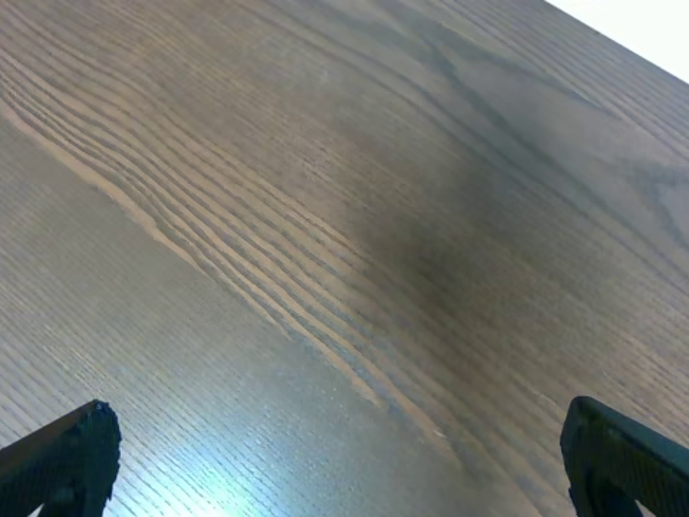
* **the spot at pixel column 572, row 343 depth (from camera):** 0.321 m
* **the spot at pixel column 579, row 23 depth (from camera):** 0.392 m
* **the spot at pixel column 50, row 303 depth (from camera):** 0.310 m
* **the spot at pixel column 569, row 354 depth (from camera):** 0.318 m
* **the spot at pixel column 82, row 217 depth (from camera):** 0.327 m
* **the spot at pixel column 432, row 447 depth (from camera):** 0.298 m
